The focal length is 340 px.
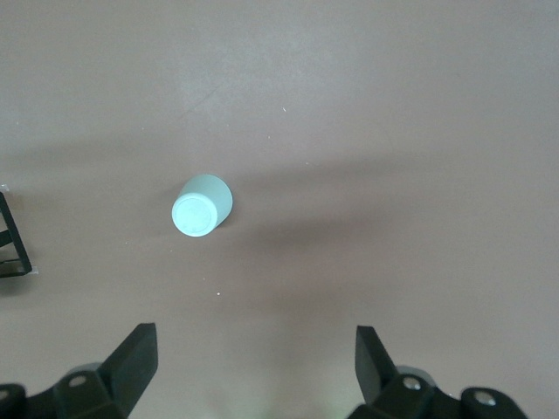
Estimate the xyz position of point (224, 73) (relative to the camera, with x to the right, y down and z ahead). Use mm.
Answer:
(-76, -183, 449)

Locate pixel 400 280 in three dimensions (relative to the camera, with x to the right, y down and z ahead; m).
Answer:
(0.187, 0.110, 0.531)

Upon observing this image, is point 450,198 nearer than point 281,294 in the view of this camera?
Yes

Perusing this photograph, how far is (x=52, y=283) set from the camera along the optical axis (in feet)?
1.75

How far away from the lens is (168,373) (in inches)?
22.90

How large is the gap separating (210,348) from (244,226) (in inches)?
8.94

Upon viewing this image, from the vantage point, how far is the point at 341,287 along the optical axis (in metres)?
0.53

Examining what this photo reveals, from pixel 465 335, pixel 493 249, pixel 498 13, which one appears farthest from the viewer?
pixel 465 335

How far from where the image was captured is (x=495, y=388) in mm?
588

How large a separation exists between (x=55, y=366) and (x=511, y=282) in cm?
77.2

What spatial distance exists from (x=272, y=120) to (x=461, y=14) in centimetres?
27.6

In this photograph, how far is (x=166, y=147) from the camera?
47.5 centimetres

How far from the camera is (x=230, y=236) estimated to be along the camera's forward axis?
511 mm

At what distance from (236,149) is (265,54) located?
131mm

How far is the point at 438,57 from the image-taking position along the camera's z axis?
442 mm

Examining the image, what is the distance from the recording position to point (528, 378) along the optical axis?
22.89 inches

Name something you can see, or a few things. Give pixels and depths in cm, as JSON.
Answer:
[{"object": "pale mint green cup", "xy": [203, 206], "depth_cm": 41.0}, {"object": "brown desk", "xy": [394, 131], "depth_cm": 46.8}]

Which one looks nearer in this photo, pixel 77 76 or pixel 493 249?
pixel 77 76
